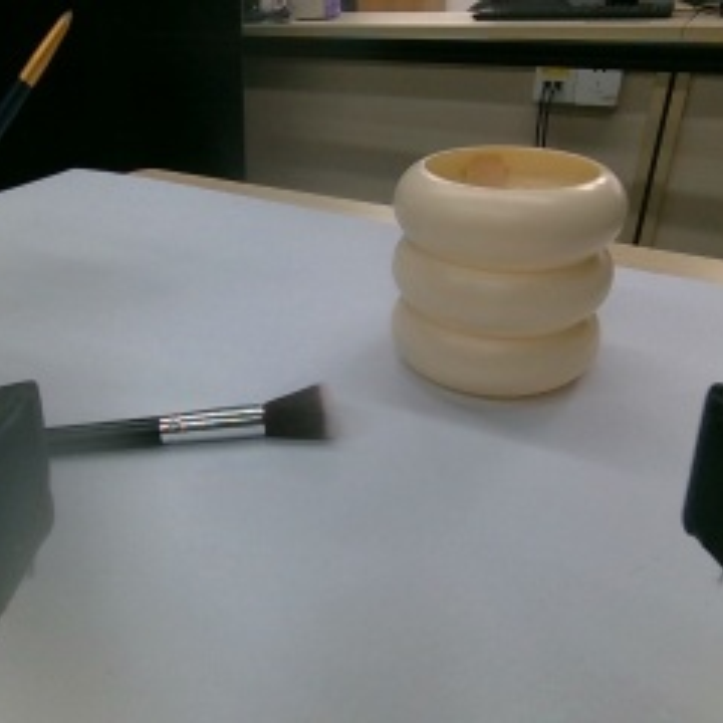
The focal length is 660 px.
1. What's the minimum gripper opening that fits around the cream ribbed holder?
0.097 meters or so.
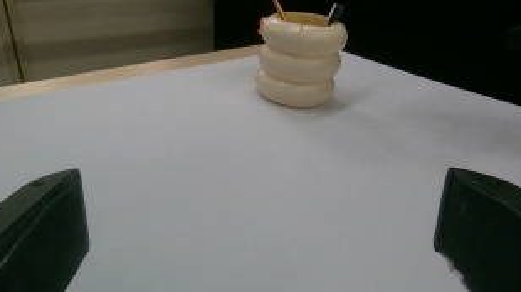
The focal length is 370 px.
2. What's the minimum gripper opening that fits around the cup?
0.097 meters or so.
